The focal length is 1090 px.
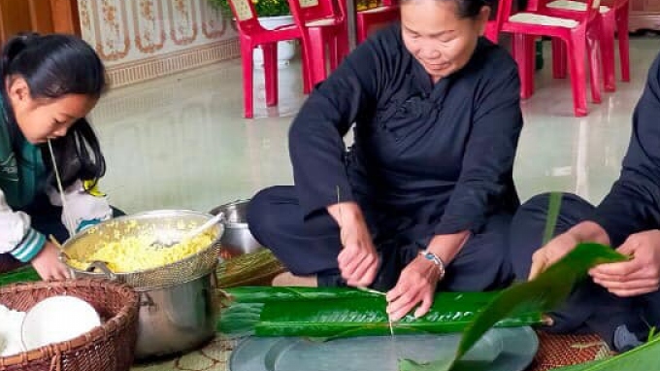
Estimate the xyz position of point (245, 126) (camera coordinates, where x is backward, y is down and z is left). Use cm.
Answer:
(-481, -26, 36)

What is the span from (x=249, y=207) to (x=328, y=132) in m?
0.33

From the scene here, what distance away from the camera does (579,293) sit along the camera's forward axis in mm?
1984

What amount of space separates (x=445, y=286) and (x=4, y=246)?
2.90 ft

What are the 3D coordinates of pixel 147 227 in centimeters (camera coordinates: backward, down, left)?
(-230, 9, 37)

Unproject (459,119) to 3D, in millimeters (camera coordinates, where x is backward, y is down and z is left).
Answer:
(-2247, -135, -269)

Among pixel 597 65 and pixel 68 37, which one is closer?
pixel 68 37

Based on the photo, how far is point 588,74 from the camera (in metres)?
5.28

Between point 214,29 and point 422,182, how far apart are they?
499 cm

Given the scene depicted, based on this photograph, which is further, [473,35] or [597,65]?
[597,65]

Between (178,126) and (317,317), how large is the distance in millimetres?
3021

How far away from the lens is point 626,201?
195 centimetres

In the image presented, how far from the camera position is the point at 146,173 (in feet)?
13.1

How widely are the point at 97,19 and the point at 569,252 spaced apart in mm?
4972

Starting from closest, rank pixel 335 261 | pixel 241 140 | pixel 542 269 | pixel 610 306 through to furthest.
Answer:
pixel 542 269
pixel 610 306
pixel 335 261
pixel 241 140

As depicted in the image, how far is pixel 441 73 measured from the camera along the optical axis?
86.4 inches

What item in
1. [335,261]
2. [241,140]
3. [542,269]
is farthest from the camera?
[241,140]

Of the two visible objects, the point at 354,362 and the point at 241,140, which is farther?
the point at 241,140

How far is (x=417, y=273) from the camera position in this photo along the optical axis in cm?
200

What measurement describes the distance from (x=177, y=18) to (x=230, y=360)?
16.3 feet

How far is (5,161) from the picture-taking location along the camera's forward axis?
2409 mm

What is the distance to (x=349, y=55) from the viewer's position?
2.29 metres

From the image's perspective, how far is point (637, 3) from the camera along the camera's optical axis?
726cm
